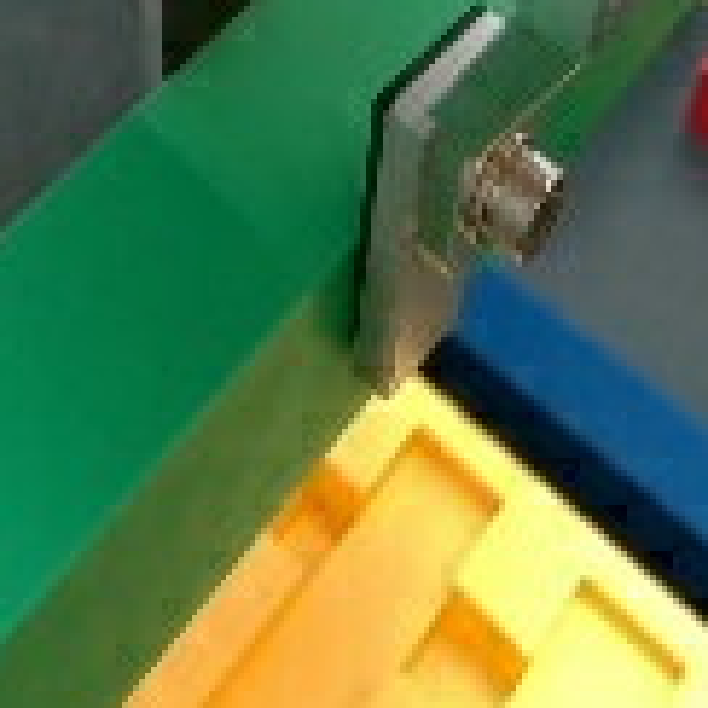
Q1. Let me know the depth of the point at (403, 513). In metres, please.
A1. It's about 0.345 m away.

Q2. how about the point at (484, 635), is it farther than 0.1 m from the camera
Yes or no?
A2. yes

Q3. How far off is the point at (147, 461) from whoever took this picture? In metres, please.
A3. Somewhere near 0.108 m.

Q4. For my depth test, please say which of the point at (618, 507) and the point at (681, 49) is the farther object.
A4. The point at (681, 49) is more distant.

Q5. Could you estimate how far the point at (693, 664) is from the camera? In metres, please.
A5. 0.313 m, roughly.

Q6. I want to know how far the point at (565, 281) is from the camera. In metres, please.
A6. Maybe 0.471 m.

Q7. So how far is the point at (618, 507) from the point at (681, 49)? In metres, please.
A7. Roughly 0.274 m in a straight line.

